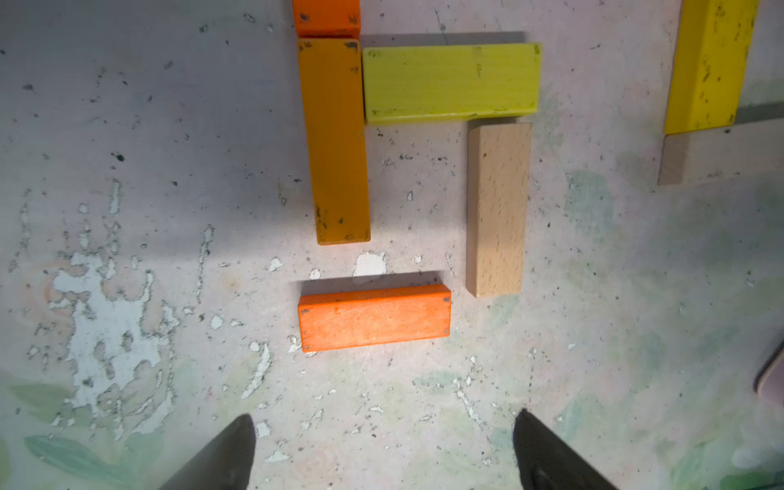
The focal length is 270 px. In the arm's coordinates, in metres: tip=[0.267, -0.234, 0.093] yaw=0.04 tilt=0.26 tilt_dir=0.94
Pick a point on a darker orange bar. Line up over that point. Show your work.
Darker orange bar: at (337, 139)
Where the gripper would land: (364, 323)
Gap right in the picture ≈ -0.011 m
Gap up in the picture ≈ 0.093 m
Picture right, in the arm's axes = (cos(yaw), sin(yaw)) = (cos(0.04), sin(0.04)) = (0.999, 0.040)
Picture up, in the arm's axes = (-sin(yaw), cos(yaw)) = (-0.040, 0.999)
Move = gap right * picture right + gap up * picture up = -0.011 * (0.999, 0.040) + 0.093 * (-0.040, 0.999) = (-0.015, 0.092) m
Target = tip + move = (0.267, -0.234) + (-0.015, 0.092) = (0.252, -0.142) m
Length of the move = sqrt((-0.015)^2 + 0.092^2) = 0.093 m
Lined up before moving (within 0.02 m)? 0.093 >= 0.02, so no
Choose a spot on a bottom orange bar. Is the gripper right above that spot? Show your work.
Bottom orange bar: at (374, 317)
Where the gripper would land: (364, 323)
Gap right in the picture ≈ 0.006 m
Gap up in the picture ≈ 0.004 m
Picture right, in the arm's axes = (cos(yaw), sin(yaw)) = (cos(0.04), sin(0.04)) = (0.999, 0.040)
Picture up, in the arm's axes = (-sin(yaw), cos(yaw)) = (-0.040, 0.999)
Move = gap right * picture right + gap up * picture up = 0.006 * (0.999, 0.040) + 0.004 * (-0.040, 0.999) = (0.006, 0.004) m
Target = tip + move = (0.267, -0.234) + (0.006, 0.004) = (0.273, -0.230) m
Length of the move = sqrt(0.006^2 + 0.004^2) = 0.007 m
Lined up (within 0.02 m)? 0.007 < 0.02, so yes
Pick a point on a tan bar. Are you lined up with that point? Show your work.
Tan bar: at (497, 207)
Where the gripper would land: (364, 323)
Gap right in the picture ≈ 0.075 m
Gap up in the picture ≈ 0.061 m
Picture right, in the arm's axes = (cos(yaw), sin(yaw)) = (cos(0.04), sin(0.04)) = (0.999, 0.040)
Picture up, in the arm's axes = (-sin(yaw), cos(yaw)) = (-0.040, 0.999)
Move = gap right * picture right + gap up * picture up = 0.075 * (0.999, 0.040) + 0.061 * (-0.040, 0.999) = (0.072, 0.064) m
Target = tip + move = (0.267, -0.234) + (0.072, 0.064) = (0.339, -0.170) m
Length of the move = sqrt(0.072^2 + 0.064^2) = 0.096 m
Lined up (within 0.02 m)? 0.096 >= 0.02, so no
